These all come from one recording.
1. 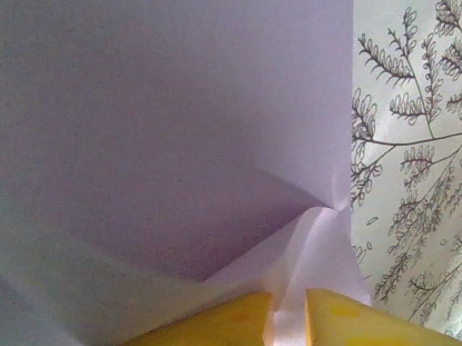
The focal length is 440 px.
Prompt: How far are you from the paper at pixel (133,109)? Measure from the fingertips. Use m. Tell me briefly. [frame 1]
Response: About 0.057 m.

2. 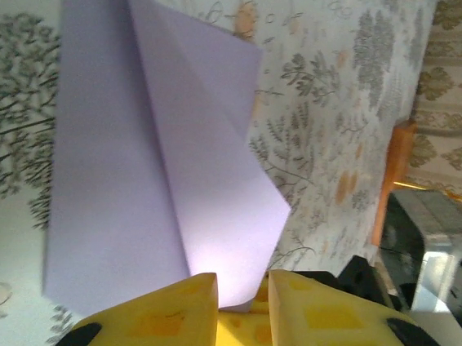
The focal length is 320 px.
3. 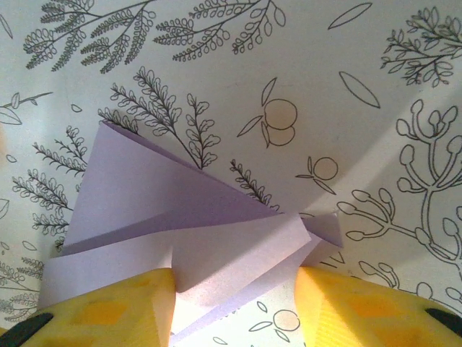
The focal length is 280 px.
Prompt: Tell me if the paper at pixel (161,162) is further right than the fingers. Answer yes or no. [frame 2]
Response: No

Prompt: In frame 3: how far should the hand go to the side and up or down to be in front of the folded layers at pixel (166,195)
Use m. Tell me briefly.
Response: 0.023 m to the left and 0.026 m up.

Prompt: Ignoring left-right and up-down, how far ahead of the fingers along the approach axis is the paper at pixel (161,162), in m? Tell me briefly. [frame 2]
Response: 0.049 m from the fingertips.

